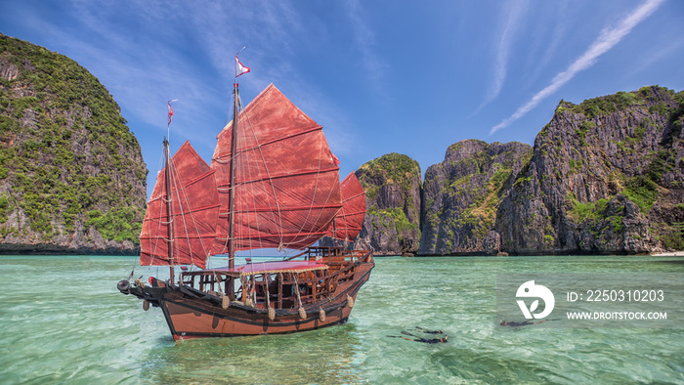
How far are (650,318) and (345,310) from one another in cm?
1197

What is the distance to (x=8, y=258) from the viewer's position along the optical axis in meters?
69.5

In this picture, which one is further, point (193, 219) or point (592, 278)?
point (592, 278)

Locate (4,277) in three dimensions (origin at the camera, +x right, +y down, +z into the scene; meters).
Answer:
(-31.38, 7.86, 32.06)

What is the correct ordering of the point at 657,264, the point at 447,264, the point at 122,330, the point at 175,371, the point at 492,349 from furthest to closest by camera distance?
the point at 447,264 → the point at 657,264 → the point at 122,330 → the point at 492,349 → the point at 175,371

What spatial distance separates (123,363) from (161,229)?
28.5 ft

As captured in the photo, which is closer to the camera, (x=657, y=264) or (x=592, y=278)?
(x=592, y=278)

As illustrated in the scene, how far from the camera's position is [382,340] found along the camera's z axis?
1139 cm

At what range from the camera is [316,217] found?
19.1m

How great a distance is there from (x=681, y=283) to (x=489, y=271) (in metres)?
20.5

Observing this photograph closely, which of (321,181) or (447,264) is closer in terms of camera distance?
(321,181)

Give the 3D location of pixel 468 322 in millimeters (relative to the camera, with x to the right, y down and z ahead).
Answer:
(5006, 5161, 13648)

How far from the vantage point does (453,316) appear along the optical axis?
1508 cm

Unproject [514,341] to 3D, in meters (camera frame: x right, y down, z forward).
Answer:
(5.45, 4.71, 10.90)

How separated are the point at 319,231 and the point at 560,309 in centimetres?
1256

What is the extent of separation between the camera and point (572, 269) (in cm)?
3947

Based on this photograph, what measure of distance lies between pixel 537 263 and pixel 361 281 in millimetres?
48457

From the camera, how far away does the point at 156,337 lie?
12.1 metres

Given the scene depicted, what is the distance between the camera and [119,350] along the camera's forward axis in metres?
10.6

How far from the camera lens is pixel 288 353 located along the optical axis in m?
10.0

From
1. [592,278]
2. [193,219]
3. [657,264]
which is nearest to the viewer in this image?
[193,219]

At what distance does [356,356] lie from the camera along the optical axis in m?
9.81

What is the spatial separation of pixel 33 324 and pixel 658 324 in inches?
930
